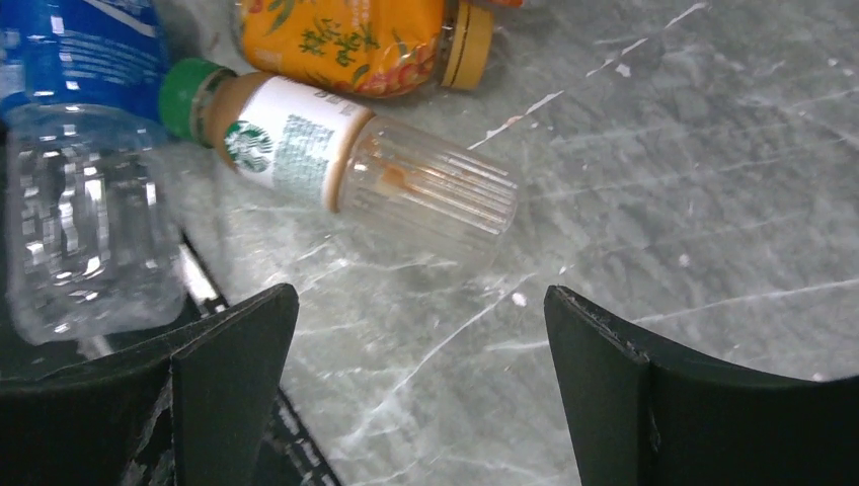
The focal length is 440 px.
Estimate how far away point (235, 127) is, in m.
0.19
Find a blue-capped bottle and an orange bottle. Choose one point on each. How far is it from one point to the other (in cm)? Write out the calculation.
Blue-capped bottle: at (93, 275), depth ≈ 19.2 cm
Orange bottle: at (365, 48), depth ≈ 20.0 cm
Difference across the image ≈ 15.7 cm
Depth difference = 20.0 - 19.2 = 0.8 cm
Distance = sqrt(difference across the image^2 + depth difference^2) = sqrt(15.7^2 + 0.8^2) = 15.7 cm
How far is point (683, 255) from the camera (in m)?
0.24
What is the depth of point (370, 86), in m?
0.21
